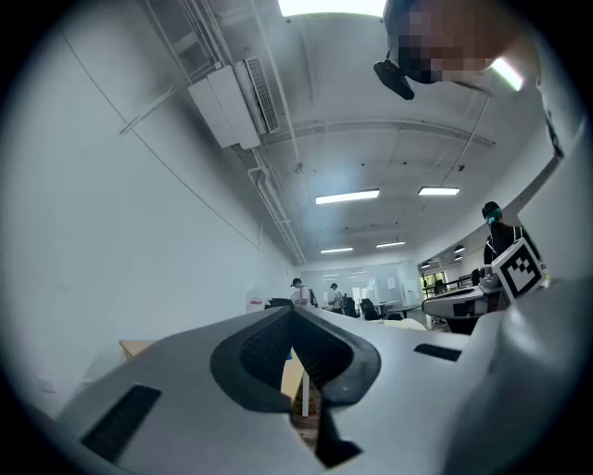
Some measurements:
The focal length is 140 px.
Can you tell how far the spot at <253, 216> is from the camera? (Unit: feet) Answer: 9.0
Given the spot at <223, 198> and the spot at <331, 242>, return the one farther from the camera. Answer: spot at <331, 242>
quick check: the spot at <190, 195> or the spot at <220, 288> closer to cam? Answer: spot at <190, 195>
For this image, is the spot at <366, 143> less than 20 feet away from the camera? True or false? Answer: true
What is the distance between the spot at <223, 198> and the spot at <331, 242>, measured point to point? (Unit: feet) Answer: 15.6
